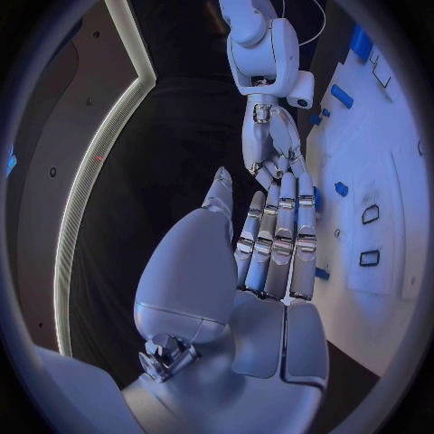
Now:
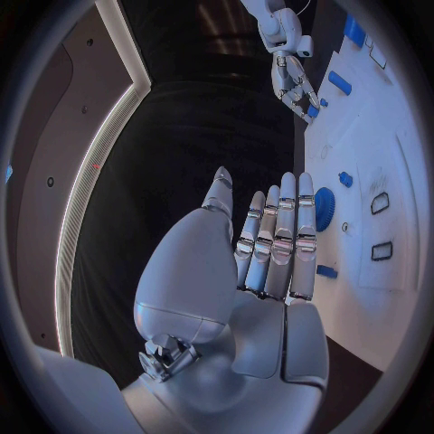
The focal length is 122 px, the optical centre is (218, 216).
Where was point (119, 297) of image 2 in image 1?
[118, 289]
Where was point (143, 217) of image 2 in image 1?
[144, 211]
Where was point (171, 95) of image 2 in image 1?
[175, 91]
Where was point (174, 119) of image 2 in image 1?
[177, 115]
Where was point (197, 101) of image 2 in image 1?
[201, 99]
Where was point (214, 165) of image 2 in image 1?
[216, 164]
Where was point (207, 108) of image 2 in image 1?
[211, 107]
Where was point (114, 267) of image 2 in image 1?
[114, 259]
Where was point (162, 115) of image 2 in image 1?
[166, 110]
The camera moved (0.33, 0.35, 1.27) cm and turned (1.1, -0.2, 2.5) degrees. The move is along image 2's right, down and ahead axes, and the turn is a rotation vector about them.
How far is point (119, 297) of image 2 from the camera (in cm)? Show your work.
Match in image 1: (118, 289)
Lens distortion: too large to triangulate
Depth by eye ≈ 62.0 cm
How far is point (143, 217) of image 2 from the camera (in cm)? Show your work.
Match in image 1: (144, 211)
Lens distortion: too large to triangulate
Depth by eye ≈ 69.9 cm
